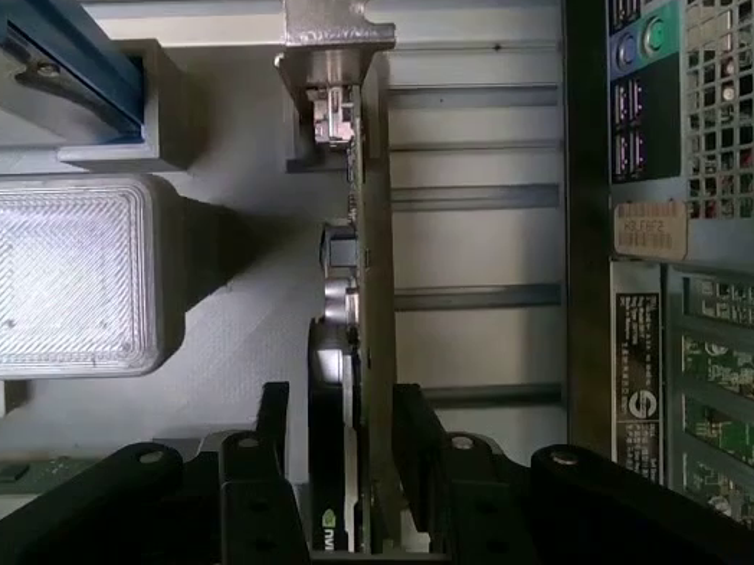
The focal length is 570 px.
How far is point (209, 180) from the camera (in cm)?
21.5
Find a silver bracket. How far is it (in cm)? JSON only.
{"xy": [334, 19], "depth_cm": 9.8}
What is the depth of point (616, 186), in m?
0.20
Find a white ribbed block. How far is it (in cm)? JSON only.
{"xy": [59, 276], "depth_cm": 7.8}
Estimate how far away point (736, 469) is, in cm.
16.8
